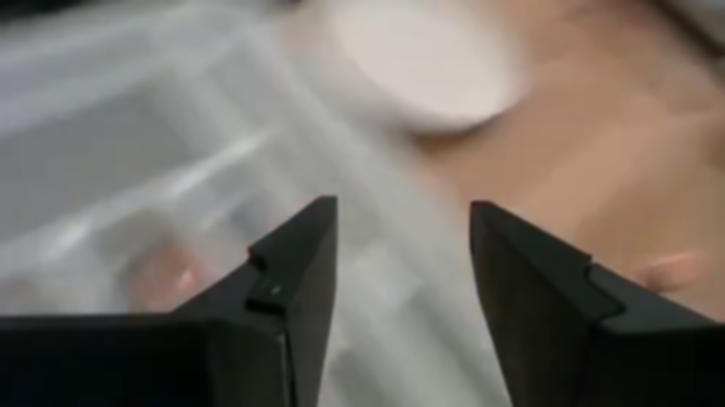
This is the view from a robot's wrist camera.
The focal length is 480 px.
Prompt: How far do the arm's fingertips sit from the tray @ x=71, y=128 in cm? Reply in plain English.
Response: Measured from the fingertips, the tray @ x=71, y=128 is 27.2 cm away.

